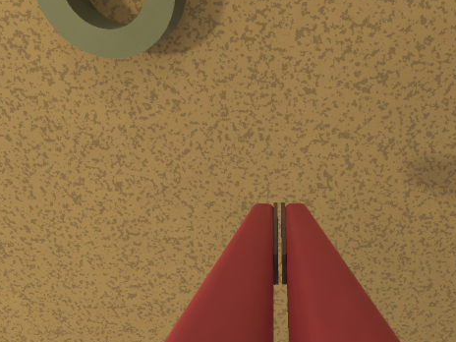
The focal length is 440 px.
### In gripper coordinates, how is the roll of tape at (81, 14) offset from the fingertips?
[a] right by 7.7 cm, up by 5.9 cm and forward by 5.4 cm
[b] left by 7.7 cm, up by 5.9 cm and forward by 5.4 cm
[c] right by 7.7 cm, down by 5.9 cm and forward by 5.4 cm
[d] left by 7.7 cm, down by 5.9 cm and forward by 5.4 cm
[b]

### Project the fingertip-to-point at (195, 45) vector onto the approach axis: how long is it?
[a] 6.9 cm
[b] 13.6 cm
[a]

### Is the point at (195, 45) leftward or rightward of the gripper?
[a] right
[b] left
[b]

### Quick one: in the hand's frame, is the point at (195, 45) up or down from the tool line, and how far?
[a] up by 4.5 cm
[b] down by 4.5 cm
[a]

